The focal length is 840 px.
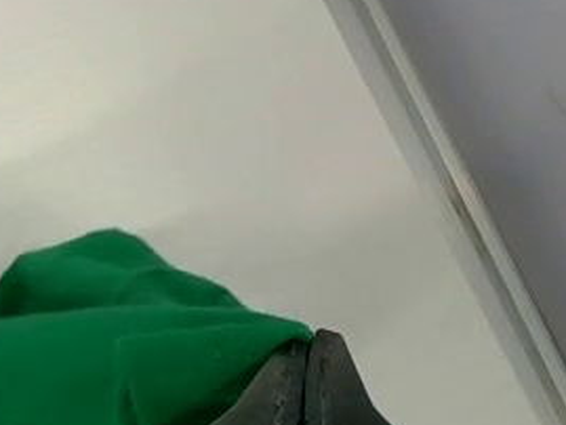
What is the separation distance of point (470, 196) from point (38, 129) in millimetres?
272

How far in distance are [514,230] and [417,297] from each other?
98mm

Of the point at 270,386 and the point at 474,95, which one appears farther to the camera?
the point at 474,95

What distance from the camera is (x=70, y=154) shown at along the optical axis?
464 mm

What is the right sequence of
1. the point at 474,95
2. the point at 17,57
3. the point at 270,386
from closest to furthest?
the point at 270,386, the point at 17,57, the point at 474,95

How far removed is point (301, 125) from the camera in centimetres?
50.6

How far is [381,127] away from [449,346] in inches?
5.57

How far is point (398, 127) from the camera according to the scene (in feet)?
1.758

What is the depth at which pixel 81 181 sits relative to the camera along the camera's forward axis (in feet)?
1.517

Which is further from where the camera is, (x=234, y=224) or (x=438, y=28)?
(x=438, y=28)

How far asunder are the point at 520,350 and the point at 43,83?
330mm

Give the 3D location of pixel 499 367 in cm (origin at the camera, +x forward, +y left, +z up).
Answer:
(50.4, -13.4, -9.6)

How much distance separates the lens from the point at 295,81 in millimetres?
511

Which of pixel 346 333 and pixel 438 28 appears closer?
pixel 346 333

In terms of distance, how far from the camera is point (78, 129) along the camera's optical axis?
46.9 cm

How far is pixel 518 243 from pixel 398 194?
0.335 feet

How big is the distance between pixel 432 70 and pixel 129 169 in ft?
0.715

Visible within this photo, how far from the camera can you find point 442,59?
1.809 feet

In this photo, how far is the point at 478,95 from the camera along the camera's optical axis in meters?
0.533

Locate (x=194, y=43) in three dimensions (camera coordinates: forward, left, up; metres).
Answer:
(0.499, 0.051, 0.099)

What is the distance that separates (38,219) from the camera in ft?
1.484

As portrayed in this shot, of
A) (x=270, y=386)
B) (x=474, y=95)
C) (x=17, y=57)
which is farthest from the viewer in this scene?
(x=474, y=95)

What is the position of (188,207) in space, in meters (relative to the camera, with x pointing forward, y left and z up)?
(0.475, 0.053, 0.003)
